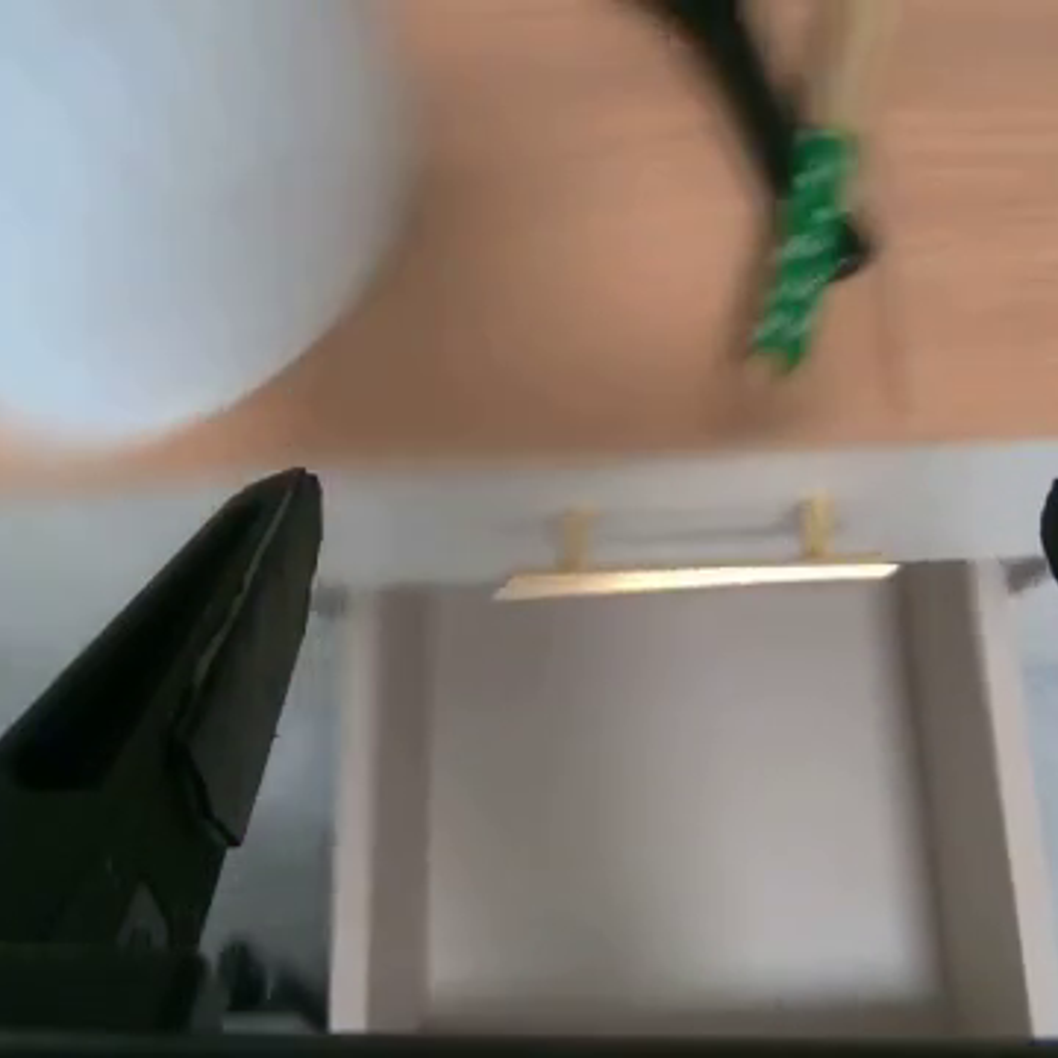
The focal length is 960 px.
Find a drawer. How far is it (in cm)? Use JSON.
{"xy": [692, 821], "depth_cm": 62.3}
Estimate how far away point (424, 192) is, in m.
0.279
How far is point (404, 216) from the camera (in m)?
0.275
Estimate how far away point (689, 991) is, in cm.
59.9
